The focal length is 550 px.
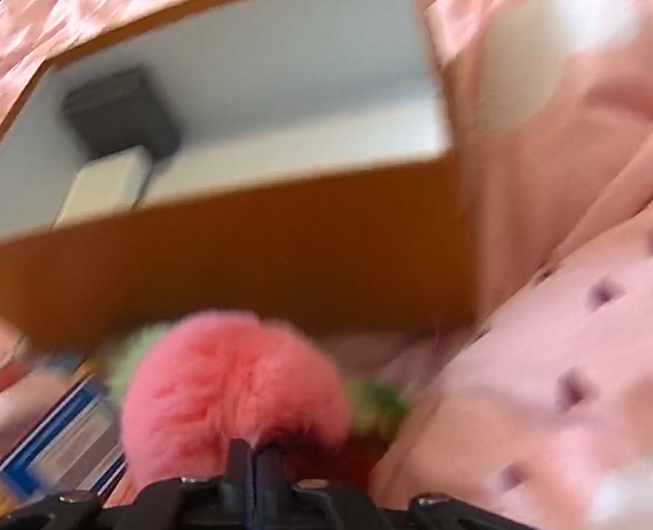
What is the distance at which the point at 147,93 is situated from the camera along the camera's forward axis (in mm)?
406

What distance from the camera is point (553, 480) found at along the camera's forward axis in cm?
14.2

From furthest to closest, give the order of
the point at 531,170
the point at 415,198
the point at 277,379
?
the point at 531,170 → the point at 415,198 → the point at 277,379

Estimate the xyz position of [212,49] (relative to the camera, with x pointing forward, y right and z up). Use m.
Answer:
(0.393, -0.082, 0.166)

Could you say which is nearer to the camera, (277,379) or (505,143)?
(277,379)

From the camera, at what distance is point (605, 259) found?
0.201m

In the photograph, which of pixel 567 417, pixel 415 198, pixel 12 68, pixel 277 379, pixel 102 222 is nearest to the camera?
pixel 277 379

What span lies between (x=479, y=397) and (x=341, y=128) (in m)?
0.264

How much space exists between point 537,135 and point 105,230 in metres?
0.211

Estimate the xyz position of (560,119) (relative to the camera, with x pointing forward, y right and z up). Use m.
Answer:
(0.248, 0.115, 0.072)

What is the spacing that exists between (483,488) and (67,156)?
40.4 centimetres

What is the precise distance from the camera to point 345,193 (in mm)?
208

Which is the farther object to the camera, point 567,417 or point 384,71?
point 384,71

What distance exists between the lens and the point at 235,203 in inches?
8.55

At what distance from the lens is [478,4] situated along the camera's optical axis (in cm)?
39.5

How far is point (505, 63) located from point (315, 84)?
16.4cm

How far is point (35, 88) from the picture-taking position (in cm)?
38.2

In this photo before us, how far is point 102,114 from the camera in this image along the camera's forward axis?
15.98 inches

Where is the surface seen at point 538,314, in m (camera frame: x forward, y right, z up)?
(0.198, 0.080, -0.017)

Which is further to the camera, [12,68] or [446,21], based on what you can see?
[12,68]

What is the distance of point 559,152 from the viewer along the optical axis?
0.246 meters

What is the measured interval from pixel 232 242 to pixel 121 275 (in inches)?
2.72

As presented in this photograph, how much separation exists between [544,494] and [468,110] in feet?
0.820
